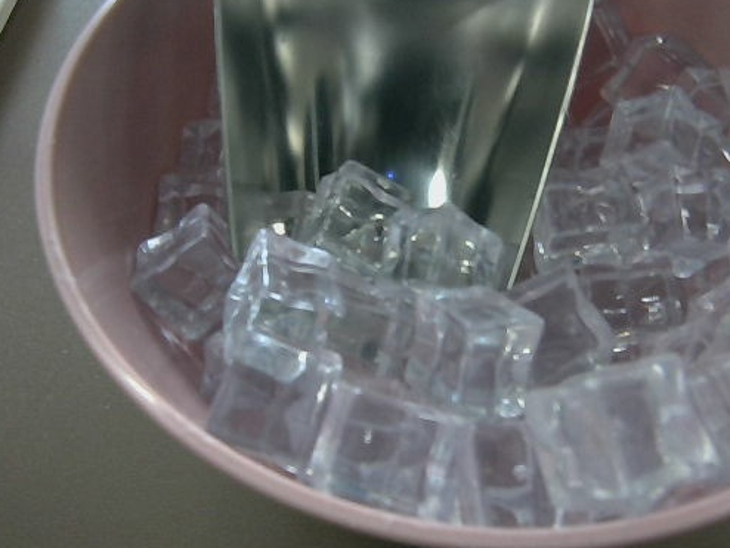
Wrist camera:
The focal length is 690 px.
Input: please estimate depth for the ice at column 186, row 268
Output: 18.5 centimetres
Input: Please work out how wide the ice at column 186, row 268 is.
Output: 2.6 centimetres
